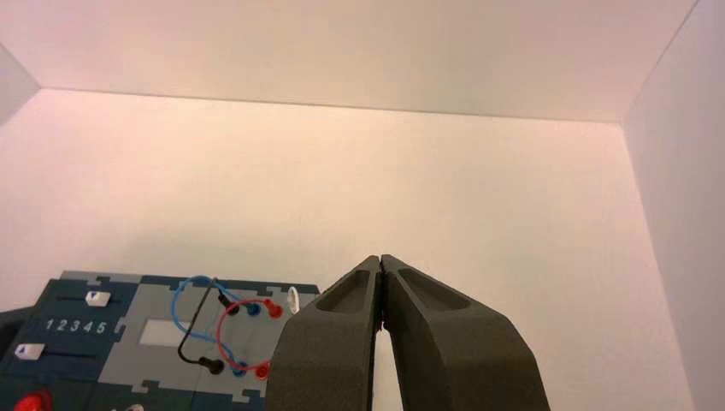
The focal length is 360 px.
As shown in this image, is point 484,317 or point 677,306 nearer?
point 484,317

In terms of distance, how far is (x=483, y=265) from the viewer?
0.460m

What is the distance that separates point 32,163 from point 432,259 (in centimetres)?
68.8

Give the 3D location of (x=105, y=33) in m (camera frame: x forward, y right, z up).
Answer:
(0.594, -0.415, 0.287)

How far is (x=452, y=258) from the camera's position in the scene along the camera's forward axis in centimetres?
46.8

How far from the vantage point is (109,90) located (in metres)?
0.703

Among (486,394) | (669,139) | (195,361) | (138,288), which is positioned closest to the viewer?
(486,394)

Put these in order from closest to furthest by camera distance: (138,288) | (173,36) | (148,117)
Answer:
1. (138,288)
2. (173,36)
3. (148,117)

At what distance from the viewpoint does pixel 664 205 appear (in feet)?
1.473

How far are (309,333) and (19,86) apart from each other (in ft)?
3.090

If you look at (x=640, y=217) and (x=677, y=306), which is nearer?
(x=677, y=306)

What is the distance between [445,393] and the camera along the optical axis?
6.9cm

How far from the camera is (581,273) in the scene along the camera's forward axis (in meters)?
0.444

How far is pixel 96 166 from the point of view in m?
0.605

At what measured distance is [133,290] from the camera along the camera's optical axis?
39.0 cm

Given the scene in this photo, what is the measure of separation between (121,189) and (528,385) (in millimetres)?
653

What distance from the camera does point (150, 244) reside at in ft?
1.698

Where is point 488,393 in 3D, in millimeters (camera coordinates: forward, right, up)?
(69, 25, -35)

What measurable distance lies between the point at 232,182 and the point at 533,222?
17.27 inches

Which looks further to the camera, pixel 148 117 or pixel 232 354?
pixel 148 117

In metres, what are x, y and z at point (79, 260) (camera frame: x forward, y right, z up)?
(0.515, -0.396, -0.076)

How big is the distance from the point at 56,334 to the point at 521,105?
65.4 centimetres

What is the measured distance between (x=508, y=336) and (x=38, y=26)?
84.7 cm
